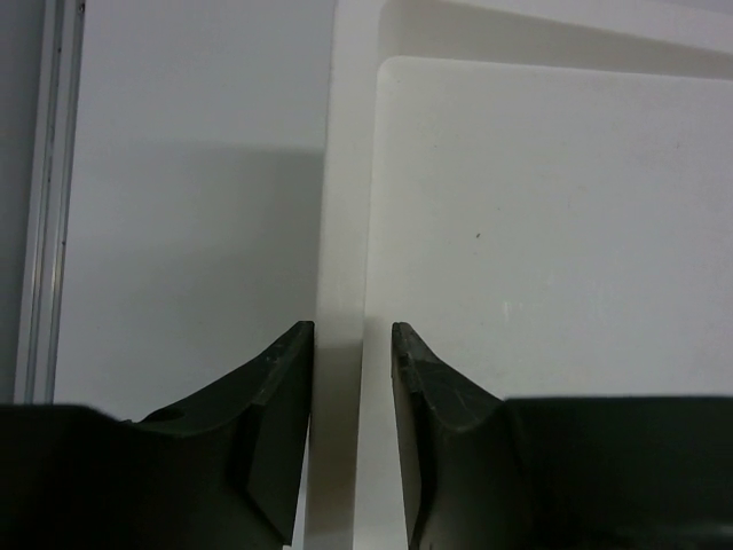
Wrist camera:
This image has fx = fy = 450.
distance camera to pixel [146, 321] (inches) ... 16
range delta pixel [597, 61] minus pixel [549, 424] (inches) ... 6
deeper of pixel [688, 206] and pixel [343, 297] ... pixel [688, 206]
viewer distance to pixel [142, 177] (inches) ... 17
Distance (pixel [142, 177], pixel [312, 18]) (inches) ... 9
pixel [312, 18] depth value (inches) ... 17
